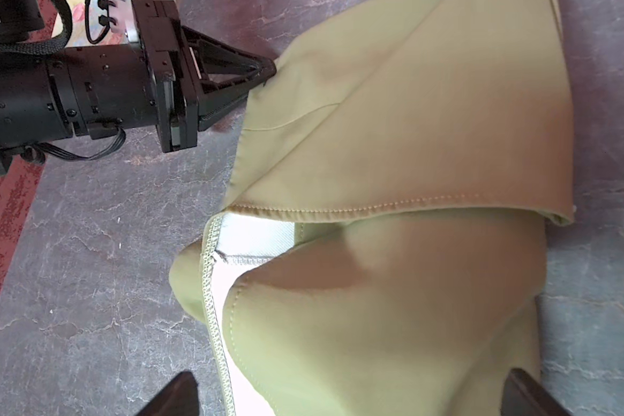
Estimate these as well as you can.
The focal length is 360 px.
Input: I need to point straight at the olive cloth located at 434,83. How much left/right, how much up/down?
Options: left: 54 mm, then up: 44 mm | right: 54 mm, then down: 44 mm | right: 54 mm, then up: 44 mm | left: 54 mm, then down: 44 mm
Output: right: 54 mm, then up: 44 mm
Input: How far is the olive cloth located at 434,83 beyond where the jaws currently end, along the gripper axis?
Options: 146 mm | 68 mm
Output: 146 mm
